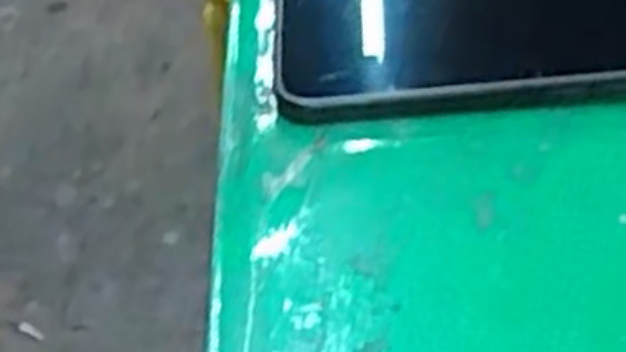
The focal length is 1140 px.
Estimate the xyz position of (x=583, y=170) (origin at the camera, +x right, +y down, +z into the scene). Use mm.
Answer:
(85, -2, 351)

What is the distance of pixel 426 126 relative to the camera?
1.222ft

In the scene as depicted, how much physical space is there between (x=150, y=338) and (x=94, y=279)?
0.297 feet

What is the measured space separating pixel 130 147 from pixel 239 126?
2.984ft

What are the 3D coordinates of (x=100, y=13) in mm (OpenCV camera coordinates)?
(-258, -200, 1421)

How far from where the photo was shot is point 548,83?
1.192 ft

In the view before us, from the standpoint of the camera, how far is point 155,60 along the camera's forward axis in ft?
4.42

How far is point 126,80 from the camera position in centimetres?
133.7

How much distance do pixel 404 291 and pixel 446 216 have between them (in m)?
0.03

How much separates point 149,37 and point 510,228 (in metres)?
1.08

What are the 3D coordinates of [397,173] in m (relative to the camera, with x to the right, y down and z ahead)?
(0.027, -0.001, 0.363)

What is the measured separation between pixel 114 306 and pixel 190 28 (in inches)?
14.95

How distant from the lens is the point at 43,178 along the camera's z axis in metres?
1.27

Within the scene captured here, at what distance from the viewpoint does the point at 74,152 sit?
4.197ft

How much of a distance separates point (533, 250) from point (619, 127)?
55 mm

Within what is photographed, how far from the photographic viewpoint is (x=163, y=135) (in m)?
1.27

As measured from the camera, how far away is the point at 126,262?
116.6 cm

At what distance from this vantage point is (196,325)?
3.678ft
